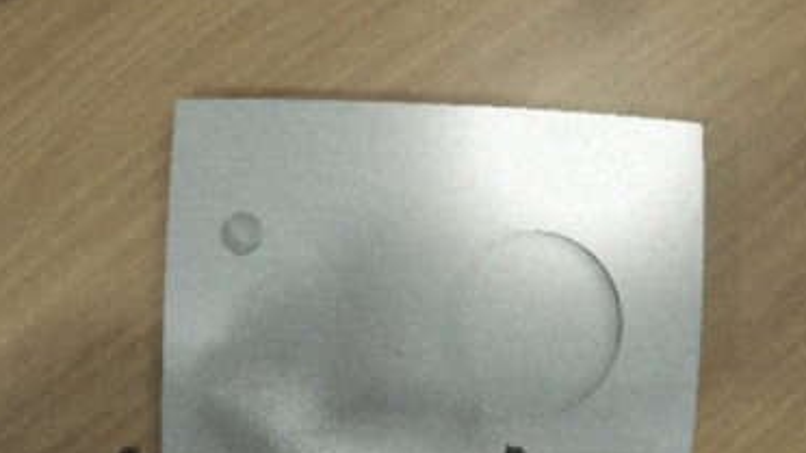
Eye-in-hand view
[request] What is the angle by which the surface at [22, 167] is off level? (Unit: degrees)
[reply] 0
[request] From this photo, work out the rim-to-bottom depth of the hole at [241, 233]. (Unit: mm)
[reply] 6
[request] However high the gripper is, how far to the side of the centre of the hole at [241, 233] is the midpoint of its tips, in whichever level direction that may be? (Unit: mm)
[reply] 59
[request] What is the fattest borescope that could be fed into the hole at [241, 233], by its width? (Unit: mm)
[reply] 12
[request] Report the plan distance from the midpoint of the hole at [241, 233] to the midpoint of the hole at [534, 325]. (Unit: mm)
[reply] 83
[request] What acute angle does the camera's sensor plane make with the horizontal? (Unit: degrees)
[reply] 5
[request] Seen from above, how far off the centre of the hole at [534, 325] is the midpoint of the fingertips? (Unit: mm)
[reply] 63
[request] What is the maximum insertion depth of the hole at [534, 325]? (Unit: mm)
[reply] 4
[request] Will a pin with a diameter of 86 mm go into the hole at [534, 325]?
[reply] no
